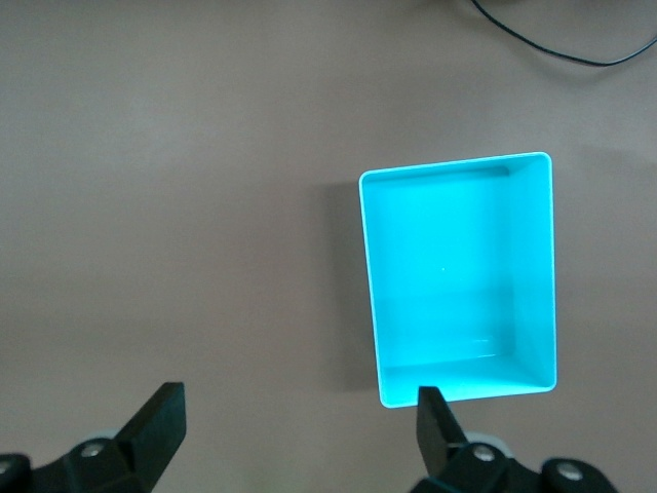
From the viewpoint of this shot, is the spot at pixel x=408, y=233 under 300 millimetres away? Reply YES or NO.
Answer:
NO
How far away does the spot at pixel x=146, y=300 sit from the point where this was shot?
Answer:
It's 62.4 centimetres away.
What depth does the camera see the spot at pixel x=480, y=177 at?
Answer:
Estimated at 59.2 centimetres.
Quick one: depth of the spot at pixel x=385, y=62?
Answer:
Approximately 56.9 centimetres.
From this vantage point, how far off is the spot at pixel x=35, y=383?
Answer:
It's about 64.7 centimetres away.
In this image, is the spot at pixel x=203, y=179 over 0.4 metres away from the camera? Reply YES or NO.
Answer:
YES
